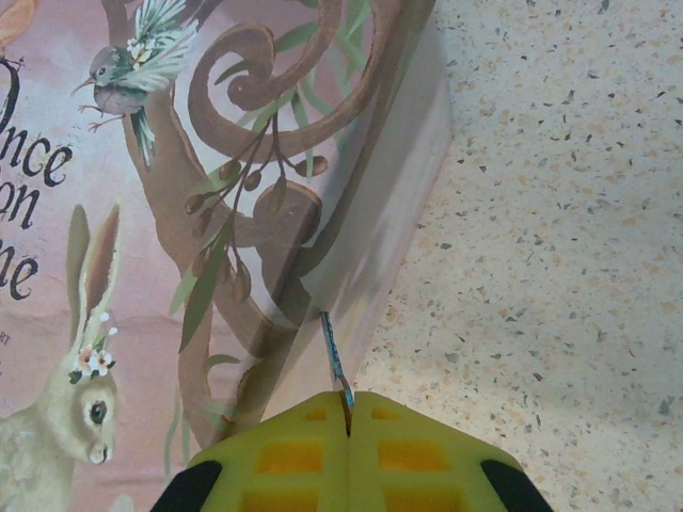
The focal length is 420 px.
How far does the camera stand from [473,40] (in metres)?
0.16

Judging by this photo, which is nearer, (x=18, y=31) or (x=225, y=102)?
(x=225, y=102)

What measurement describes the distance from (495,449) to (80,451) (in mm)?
80

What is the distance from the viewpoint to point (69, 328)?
0.09 m

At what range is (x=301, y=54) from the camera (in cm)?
8.2

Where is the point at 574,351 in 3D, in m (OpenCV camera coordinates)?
(0.074, 0.029, 0.133)

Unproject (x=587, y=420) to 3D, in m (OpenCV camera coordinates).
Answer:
(0.076, 0.050, 0.129)

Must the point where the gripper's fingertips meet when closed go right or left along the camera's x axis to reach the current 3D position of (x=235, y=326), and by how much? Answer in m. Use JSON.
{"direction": "left", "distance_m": 0.022}

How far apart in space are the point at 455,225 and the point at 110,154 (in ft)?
0.36

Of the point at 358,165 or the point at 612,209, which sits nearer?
the point at 358,165

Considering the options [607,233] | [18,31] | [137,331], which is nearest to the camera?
[137,331]

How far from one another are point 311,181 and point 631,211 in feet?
0.37

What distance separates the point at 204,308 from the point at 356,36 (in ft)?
0.20

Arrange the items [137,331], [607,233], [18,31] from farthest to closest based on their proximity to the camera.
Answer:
[607,233]
[18,31]
[137,331]

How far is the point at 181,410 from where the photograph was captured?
0.08 m

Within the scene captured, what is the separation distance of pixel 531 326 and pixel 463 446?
0.08 m

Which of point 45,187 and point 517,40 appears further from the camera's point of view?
point 517,40

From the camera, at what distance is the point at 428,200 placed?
0.512 feet

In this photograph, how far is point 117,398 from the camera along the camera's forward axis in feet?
0.27

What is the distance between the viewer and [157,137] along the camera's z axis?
8.9 cm

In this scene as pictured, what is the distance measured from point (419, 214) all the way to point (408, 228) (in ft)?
0.04

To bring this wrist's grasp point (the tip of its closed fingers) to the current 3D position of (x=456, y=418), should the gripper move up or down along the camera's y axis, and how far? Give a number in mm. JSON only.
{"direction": "down", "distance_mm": 19}

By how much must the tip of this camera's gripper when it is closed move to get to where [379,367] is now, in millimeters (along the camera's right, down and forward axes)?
(12, 5, 60)

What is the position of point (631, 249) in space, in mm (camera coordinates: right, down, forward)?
(92, -4, 132)

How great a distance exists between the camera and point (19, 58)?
0.10 meters

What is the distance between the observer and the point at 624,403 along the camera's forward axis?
0.413 feet

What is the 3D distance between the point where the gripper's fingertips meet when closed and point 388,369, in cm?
6.0
